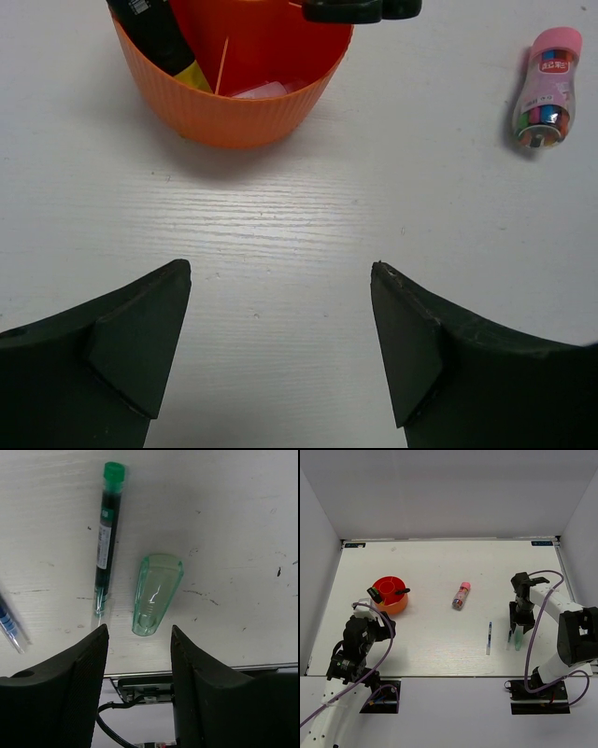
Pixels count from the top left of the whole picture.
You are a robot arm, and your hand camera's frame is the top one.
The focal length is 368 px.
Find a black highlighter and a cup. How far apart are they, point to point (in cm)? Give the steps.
Black highlighter: pixel (159, 37), depth ≈ 20.6 cm
Cup: pixel (234, 103), depth ≈ 20.8 cm
Offset across the image ≈ 5.6 cm
Depth offset = 20.8 − 20.6 = 0.2 cm
Straight-line distance = √(offset across the image² + depth offset²) = √(5.6² + 0.2²) = 5.6 cm
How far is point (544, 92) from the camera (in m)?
0.334
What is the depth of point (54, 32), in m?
0.284
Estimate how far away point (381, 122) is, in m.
0.332
